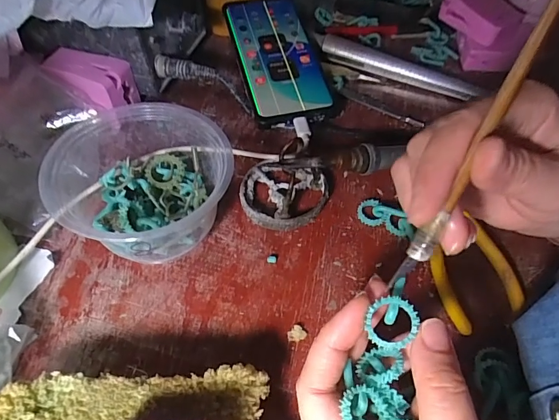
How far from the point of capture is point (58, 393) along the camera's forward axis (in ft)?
0.605

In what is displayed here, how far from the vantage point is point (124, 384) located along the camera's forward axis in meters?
0.184

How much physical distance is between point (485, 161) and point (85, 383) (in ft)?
0.668

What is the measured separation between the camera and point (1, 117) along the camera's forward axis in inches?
13.14

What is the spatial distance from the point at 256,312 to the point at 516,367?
0.160m

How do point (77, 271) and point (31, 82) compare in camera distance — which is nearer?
point (77, 271)

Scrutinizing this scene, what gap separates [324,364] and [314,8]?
425 millimetres

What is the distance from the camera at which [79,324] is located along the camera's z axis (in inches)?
9.74

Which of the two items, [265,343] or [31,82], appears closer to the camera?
[265,343]

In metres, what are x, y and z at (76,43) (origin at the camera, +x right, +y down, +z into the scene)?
(-0.173, -0.140, 0.351)

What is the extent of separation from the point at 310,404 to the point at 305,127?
0.243 meters

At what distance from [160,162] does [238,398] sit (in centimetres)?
17.6

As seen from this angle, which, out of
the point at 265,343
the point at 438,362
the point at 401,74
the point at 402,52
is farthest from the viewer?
the point at 402,52

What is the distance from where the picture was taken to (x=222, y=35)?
0.463 meters

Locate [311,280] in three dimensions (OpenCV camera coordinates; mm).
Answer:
(23, 51, 272)

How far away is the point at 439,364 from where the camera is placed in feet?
0.496

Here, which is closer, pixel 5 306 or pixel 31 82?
pixel 5 306

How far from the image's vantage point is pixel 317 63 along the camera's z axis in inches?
15.43

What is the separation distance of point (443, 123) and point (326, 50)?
0.284 m

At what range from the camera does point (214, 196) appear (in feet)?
0.791

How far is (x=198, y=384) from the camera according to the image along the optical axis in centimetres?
18.8

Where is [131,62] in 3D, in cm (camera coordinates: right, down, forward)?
(-12.5, -12.3, 34.7)

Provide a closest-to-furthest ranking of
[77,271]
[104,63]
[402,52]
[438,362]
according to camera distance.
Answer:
[438,362] < [77,271] < [104,63] < [402,52]
